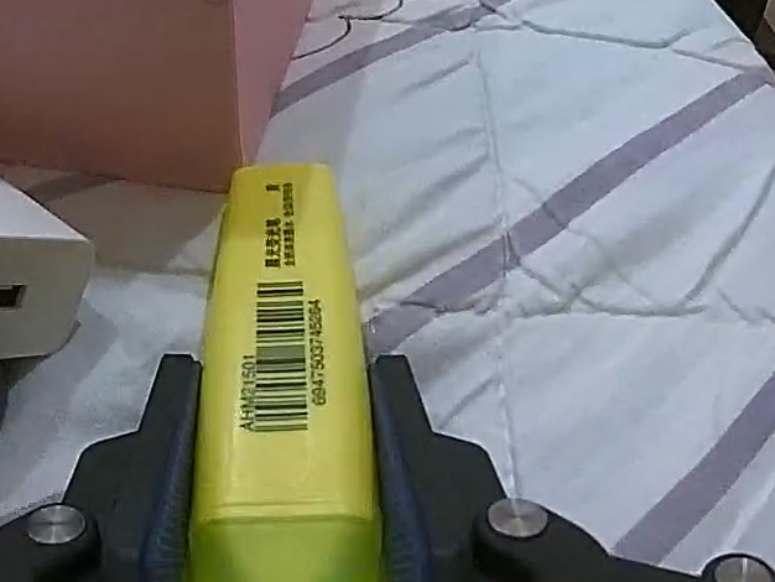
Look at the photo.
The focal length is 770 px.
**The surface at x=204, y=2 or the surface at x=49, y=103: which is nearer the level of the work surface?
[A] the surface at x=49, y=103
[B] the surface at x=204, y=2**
[A] the surface at x=49, y=103

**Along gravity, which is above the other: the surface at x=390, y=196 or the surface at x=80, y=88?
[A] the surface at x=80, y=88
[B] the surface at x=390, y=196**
[A] the surface at x=80, y=88

